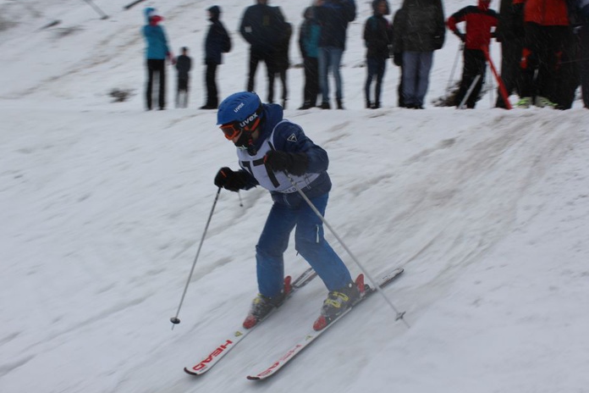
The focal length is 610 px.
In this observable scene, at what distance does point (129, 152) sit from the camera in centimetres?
973

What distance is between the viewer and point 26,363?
5.47 metres

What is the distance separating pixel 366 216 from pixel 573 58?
3.69 m

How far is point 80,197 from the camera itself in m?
8.65

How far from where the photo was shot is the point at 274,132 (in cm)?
471

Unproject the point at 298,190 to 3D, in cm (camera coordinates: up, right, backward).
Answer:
(4, 3, -470)

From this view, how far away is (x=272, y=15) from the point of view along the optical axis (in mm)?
10176

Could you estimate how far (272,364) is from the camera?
4466 mm

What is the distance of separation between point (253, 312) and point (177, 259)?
1721mm

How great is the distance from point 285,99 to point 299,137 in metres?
6.36

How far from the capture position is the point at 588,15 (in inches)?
290

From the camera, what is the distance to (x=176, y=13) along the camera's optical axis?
23.1 m

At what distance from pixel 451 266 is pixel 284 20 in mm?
6704

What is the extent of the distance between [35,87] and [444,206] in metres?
16.9

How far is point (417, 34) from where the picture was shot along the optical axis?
8.92 metres

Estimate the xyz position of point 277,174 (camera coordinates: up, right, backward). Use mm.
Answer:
(168, -135, -4769)

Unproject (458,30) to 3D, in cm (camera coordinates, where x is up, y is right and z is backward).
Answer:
(246, 244, -906)

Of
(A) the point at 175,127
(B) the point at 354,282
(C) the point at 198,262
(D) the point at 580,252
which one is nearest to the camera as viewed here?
(D) the point at 580,252

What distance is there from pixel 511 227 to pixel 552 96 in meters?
4.13

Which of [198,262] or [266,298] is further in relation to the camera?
[198,262]

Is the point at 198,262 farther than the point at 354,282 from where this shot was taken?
Yes

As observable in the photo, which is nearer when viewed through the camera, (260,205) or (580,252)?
(580,252)

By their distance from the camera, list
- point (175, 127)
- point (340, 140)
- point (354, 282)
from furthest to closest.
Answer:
point (175, 127)
point (340, 140)
point (354, 282)
